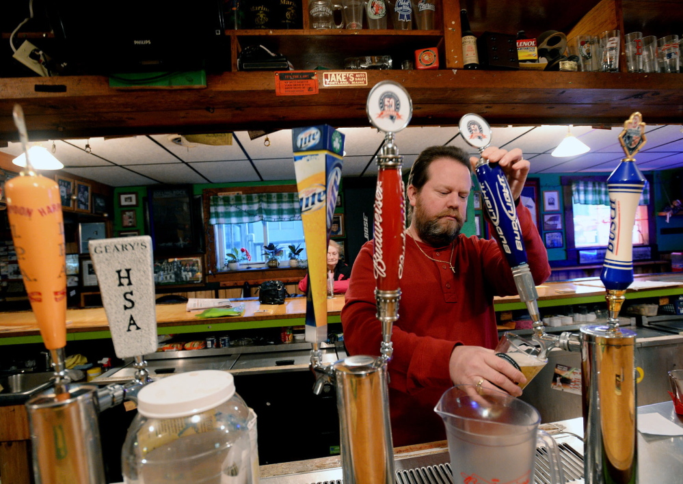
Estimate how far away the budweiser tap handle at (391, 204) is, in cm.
41.3
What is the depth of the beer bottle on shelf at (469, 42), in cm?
142.6
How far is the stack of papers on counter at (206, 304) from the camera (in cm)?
277.1
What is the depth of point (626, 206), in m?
0.427
